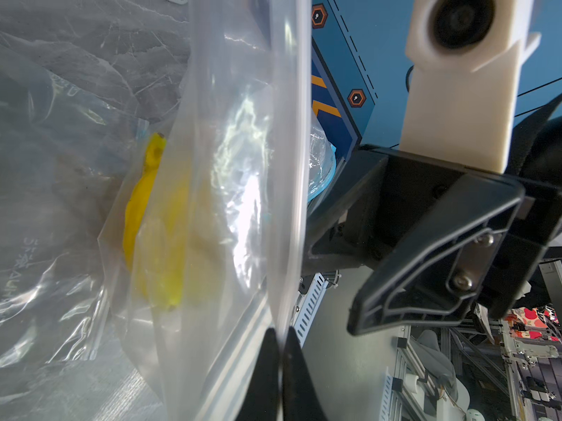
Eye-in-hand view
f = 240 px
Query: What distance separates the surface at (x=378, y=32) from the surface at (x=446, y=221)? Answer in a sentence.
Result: Measured in 3D, the distance from the surface at (x=378, y=32) to the surface at (x=446, y=221) is 57 cm.
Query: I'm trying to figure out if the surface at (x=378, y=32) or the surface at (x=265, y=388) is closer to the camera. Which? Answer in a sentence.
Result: Between the surface at (x=265, y=388) and the surface at (x=378, y=32), the nearer to the camera turns out to be the surface at (x=265, y=388).
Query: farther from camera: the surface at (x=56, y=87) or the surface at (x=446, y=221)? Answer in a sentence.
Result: Out of the surface at (x=56, y=87) and the surface at (x=446, y=221), the one further from the camera is the surface at (x=56, y=87).
